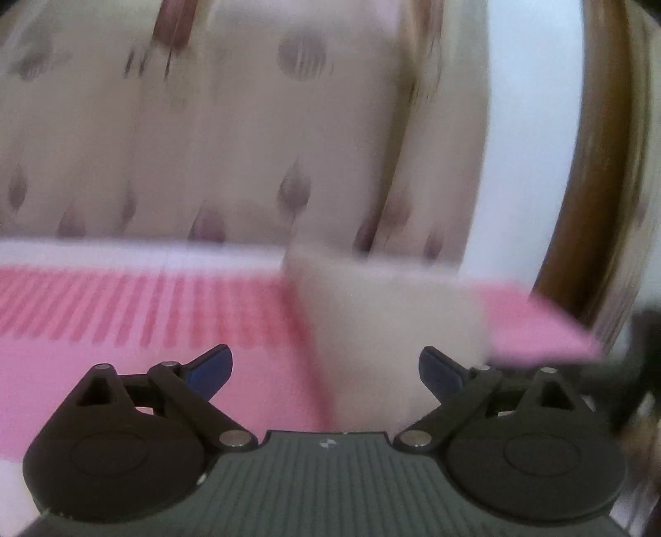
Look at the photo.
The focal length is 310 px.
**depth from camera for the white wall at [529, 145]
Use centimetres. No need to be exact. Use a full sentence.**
In this image, the depth of the white wall at [529, 145] is roughly 59 centimetres.

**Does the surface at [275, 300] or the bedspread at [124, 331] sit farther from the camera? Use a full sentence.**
Comparing the bedspread at [124, 331] and the surface at [275, 300], the more distant object is the surface at [275, 300].

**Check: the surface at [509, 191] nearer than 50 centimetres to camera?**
No

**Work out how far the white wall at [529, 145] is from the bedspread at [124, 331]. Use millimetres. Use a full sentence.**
The straight-line distance between the white wall at [529, 145] and the bedspread at [124, 331] is 856 millimetres.

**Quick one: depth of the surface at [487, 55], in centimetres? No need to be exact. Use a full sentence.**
The surface at [487, 55] is at a depth of 44 centimetres.

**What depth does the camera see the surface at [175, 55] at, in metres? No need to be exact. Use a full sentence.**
The surface at [175, 55] is at a depth of 0.31 metres.

